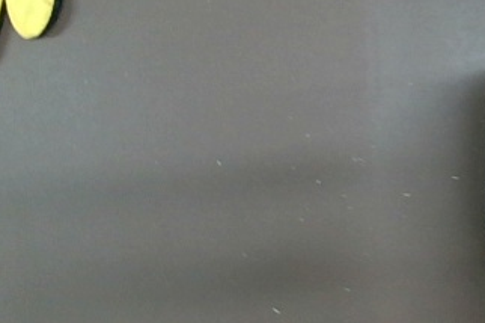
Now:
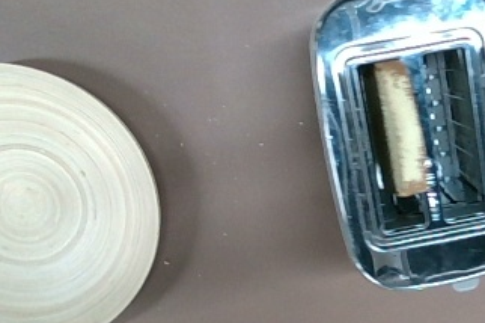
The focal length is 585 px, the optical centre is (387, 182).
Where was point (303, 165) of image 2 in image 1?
[449, 225]
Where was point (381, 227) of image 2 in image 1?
out of view
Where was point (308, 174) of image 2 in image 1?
[452, 236]
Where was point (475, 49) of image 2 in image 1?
out of view
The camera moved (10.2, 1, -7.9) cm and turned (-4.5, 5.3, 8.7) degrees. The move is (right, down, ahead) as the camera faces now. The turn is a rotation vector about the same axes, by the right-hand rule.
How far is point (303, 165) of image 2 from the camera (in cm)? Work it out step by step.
Match in image 1: (449, 225)
Lens distortion: small
Without the rotation = (449, 225) rotated by (4.5, -5.3, -8.7) degrees = (397, 173)
Parallax in x = 397 − 303 = 94 px
Pixels from centre = 397 − 387 = 10 px
Depth = (focal length × move right − pixels from centre × move ahead) ÷ parallax = (585 × 10.2 − 10 × (-7.9)) ÷ 94 = (5967 − (-79)) ÷ 94 = 6046 ÷ 94 = 64.3 cm
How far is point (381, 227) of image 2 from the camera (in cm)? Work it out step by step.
Match in image 1: out of view, so can't triangulate
Depth ≈ 48.3 cm
